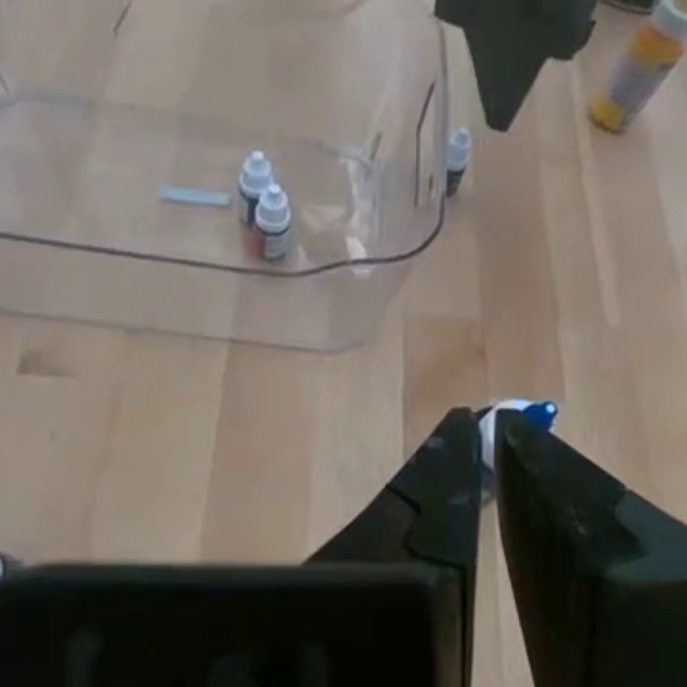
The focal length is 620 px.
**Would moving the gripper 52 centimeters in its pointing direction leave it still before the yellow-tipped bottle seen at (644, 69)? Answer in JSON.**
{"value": false}

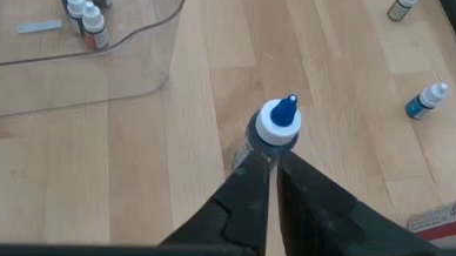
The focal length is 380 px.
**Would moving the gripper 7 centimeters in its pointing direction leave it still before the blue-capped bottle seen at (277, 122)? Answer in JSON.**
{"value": true}

